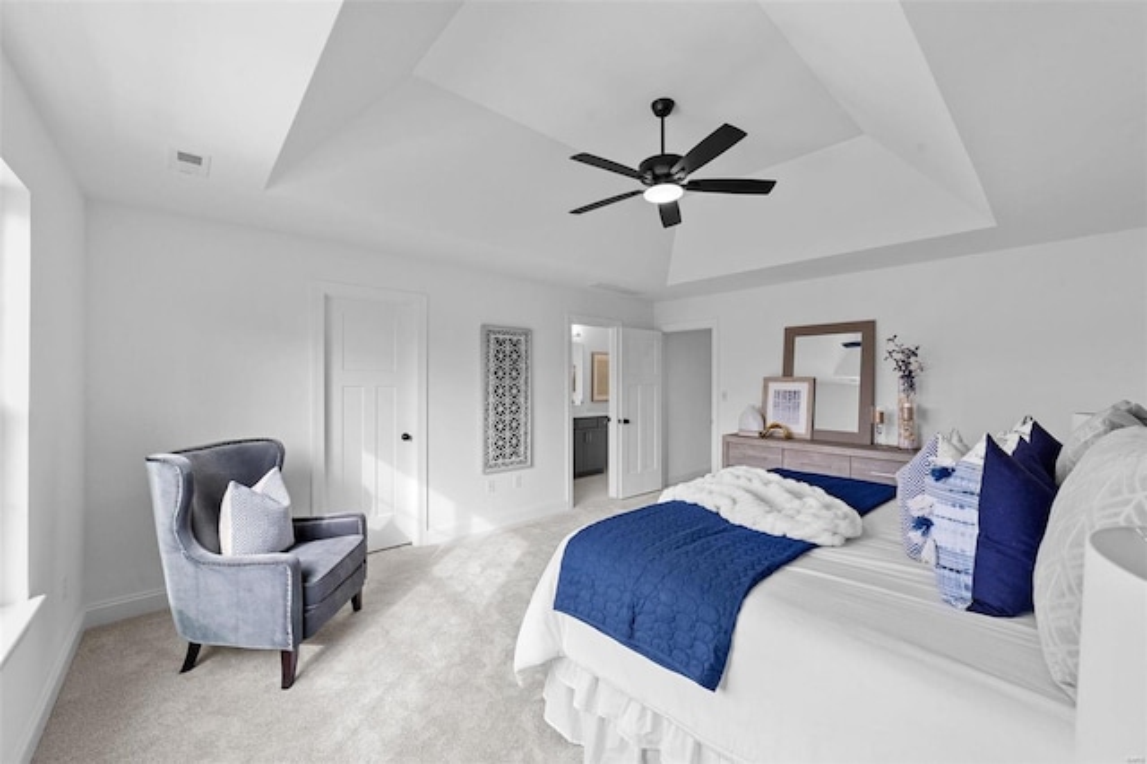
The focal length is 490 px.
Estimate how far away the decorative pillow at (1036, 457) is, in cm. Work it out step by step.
Endpoints: (1027, 418), (1055, 488)
Actual size ≈ 26.7 cm
Size in pixels = √((1055 - 1027)² + (488 - 418)²) = 75 px
Depth = focal length × actual size / size in pixels = 490 × 26.7 / 75 = 174.4 cm
